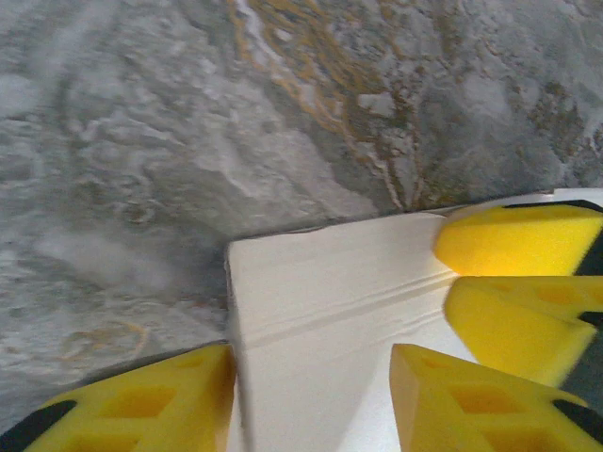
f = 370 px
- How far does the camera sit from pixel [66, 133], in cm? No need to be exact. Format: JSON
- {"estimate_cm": 8}
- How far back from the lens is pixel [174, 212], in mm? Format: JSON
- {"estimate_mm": 103}
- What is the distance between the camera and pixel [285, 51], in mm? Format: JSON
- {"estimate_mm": 106}
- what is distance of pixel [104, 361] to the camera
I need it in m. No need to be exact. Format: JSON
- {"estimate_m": 0.11}
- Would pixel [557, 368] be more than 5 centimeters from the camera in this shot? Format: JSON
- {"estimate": true}
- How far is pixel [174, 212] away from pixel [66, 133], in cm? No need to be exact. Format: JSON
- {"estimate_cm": 3}
